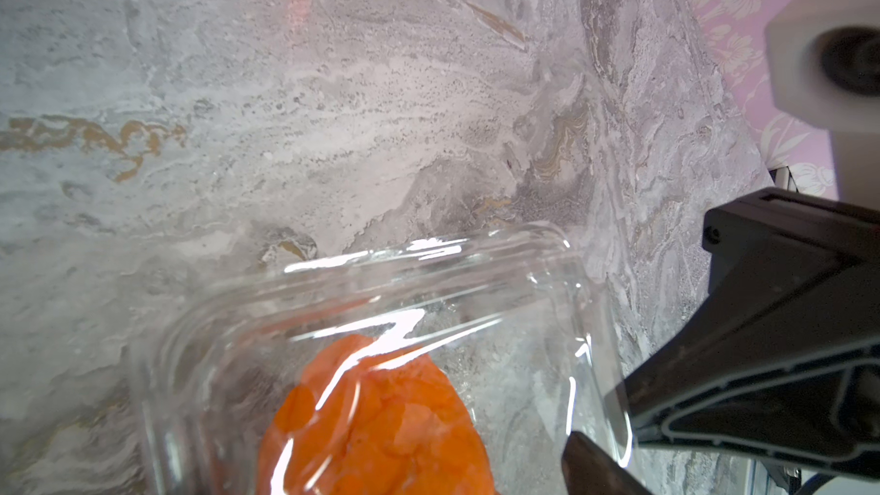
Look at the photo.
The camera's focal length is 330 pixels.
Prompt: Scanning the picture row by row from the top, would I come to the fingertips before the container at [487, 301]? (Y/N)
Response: N

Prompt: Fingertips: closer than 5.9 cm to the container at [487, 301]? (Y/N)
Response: N

